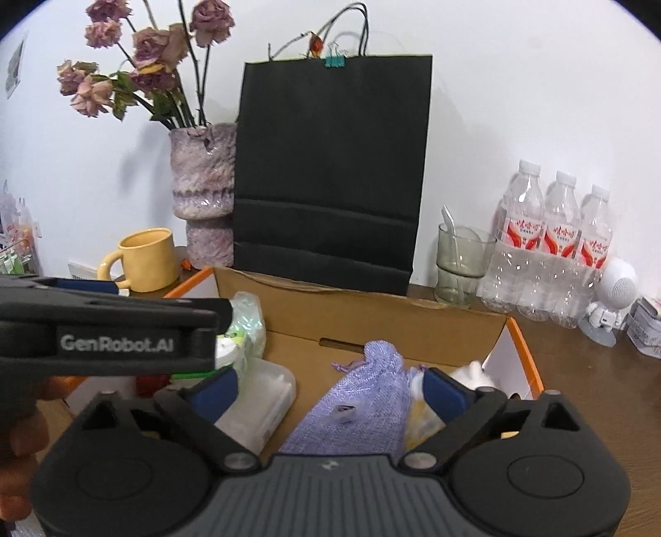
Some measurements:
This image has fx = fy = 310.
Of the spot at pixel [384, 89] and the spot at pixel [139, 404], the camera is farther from the spot at pixel [384, 89].
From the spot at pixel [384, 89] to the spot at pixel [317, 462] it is 360 millimeters.
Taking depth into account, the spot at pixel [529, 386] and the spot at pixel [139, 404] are 245 millimeters apart.
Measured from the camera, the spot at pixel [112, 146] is 582 millimeters away.
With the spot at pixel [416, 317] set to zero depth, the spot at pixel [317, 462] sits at -241 millimeters.
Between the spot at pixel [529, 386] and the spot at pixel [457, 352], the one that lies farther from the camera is the spot at pixel [457, 352].
